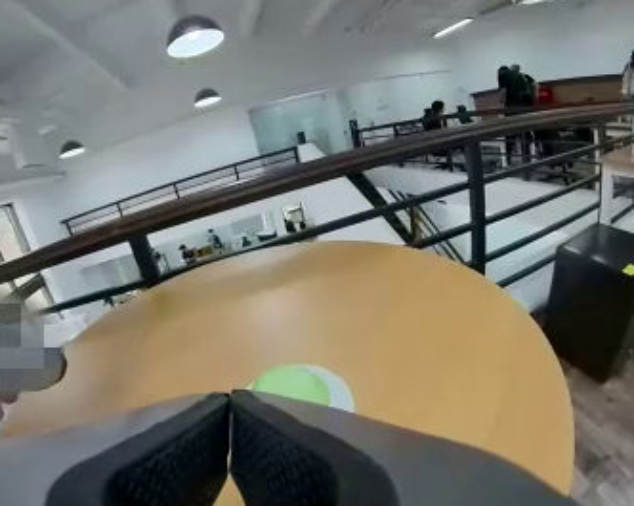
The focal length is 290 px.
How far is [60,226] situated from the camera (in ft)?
17.029

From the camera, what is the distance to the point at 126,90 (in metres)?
4.714

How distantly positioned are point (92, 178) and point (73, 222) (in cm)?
129.1

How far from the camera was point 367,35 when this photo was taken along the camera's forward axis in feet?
20.198

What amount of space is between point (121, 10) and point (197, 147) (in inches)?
135.43

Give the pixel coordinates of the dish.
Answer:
[306,384]

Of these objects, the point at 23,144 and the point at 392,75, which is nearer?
the point at 23,144

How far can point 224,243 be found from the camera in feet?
21.392

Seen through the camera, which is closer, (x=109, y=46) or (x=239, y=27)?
(x=109, y=46)

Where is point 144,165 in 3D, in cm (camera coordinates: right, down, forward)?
(-383.8, -204.7, 557.3)

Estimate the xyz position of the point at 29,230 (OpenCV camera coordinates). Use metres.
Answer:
(-6.038, -0.485, 4.187)

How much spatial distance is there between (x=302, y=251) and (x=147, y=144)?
249.13 inches

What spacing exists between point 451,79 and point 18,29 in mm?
9441

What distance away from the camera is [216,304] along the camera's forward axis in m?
0.663

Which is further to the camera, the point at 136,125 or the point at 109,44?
the point at 136,125

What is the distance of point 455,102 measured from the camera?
7.835m

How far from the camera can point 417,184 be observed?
5346mm

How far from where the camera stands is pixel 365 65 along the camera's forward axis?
651.8 cm
